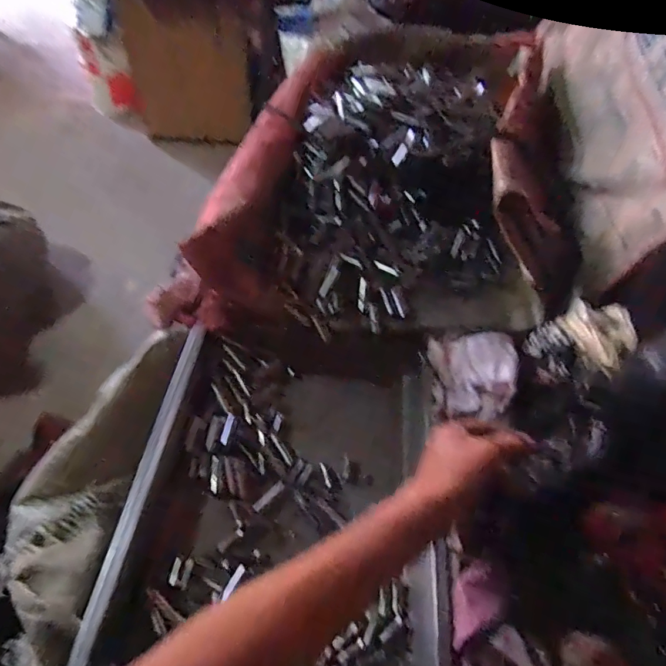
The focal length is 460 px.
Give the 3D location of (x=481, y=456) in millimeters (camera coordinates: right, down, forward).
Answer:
(114, 94, 351)

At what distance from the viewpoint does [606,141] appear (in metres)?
0.507

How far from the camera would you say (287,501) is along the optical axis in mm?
460

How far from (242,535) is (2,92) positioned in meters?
1.771

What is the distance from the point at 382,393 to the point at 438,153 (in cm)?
31.0

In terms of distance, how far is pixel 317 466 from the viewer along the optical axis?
0.485 meters

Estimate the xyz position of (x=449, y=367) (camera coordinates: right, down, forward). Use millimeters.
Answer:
(131, 39, 514)

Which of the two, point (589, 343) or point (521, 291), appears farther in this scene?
point (521, 291)

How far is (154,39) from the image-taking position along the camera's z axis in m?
1.284

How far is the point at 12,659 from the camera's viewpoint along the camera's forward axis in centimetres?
36.8

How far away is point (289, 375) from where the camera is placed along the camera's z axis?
530 millimetres

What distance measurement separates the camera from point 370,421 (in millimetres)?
510

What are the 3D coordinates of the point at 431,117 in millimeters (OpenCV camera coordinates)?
(125, -272, 576)

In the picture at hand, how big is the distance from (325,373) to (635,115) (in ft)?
1.376

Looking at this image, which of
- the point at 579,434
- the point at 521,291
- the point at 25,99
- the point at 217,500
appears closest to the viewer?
the point at 579,434

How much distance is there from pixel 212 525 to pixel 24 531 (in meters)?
0.185

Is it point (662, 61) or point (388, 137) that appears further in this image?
point (388, 137)

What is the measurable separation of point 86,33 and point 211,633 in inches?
75.98

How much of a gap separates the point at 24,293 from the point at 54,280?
74 millimetres

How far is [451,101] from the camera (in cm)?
60.2

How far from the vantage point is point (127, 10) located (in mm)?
1243

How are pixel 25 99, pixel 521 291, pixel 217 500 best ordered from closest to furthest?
pixel 217 500
pixel 521 291
pixel 25 99

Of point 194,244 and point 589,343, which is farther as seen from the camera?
point 194,244
